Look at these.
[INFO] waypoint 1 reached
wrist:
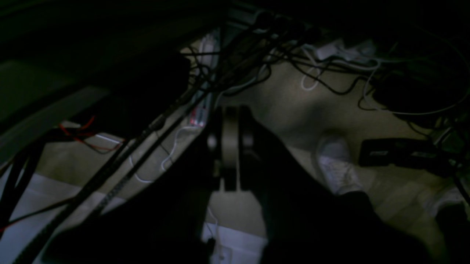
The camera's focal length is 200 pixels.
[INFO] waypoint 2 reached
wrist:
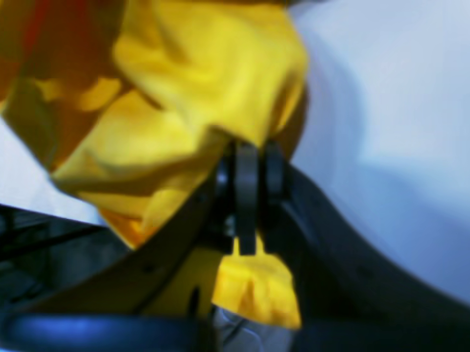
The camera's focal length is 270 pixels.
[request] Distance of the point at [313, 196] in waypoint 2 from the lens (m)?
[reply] 0.082 metres
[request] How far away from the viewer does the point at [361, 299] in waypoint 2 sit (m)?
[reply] 0.048 metres
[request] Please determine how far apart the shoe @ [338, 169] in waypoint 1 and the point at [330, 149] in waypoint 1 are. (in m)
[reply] 0.076 metres
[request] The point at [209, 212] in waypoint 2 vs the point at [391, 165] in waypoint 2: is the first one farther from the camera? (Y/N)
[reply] N
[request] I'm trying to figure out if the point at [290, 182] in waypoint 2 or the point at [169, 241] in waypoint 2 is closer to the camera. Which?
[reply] the point at [169, 241] in waypoint 2
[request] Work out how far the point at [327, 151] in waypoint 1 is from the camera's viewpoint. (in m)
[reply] 0.757 metres
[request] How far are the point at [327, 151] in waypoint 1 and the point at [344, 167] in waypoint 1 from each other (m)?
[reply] 0.080 metres
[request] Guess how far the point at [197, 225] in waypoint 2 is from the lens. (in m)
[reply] 0.073 metres
